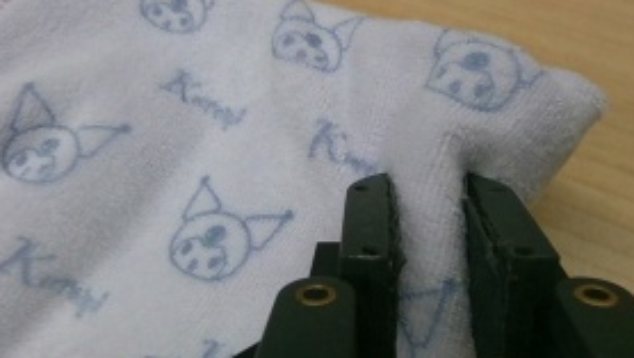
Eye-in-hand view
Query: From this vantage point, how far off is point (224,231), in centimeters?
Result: 9.8
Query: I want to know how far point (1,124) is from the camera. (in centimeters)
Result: 11.7
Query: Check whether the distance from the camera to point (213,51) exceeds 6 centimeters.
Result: Yes.
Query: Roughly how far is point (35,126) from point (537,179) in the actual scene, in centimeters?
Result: 10.8
